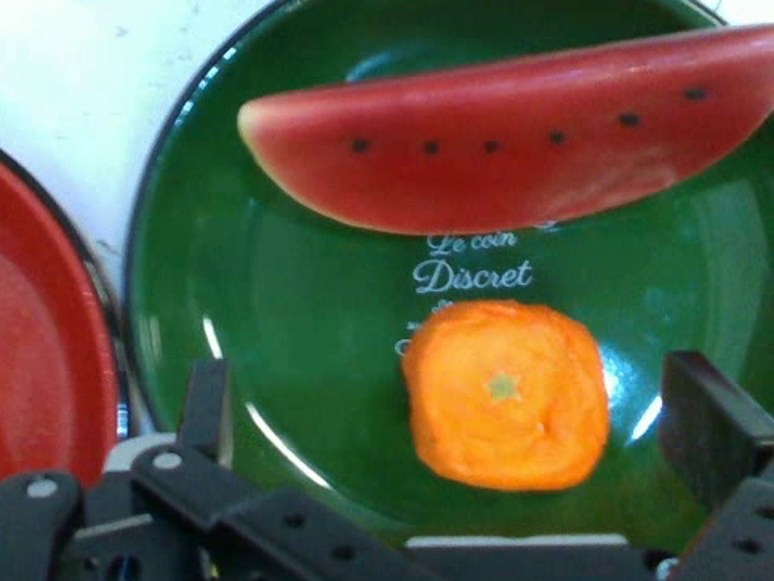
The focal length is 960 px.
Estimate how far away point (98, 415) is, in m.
0.33
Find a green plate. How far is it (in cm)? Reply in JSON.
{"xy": [311, 301], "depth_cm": 34.2}
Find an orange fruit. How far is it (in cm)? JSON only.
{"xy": [502, 373], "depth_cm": 28.1}
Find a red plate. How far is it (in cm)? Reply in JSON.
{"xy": [29, 338], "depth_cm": 36.2}
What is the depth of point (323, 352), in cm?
33.8
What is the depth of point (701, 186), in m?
0.32
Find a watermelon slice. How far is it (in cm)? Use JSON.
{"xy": [555, 136], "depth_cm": 27.2}
